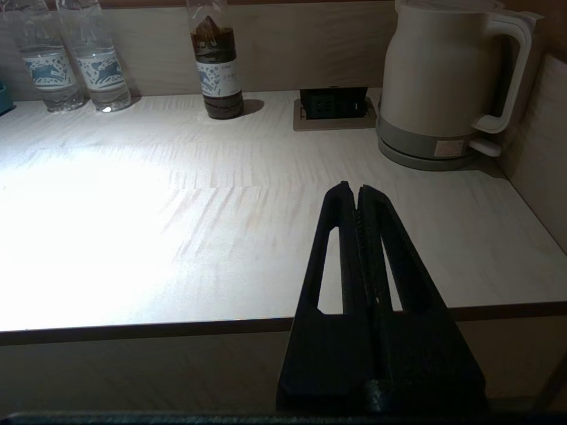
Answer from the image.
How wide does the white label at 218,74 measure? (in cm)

5.7

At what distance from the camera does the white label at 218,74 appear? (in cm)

59.0

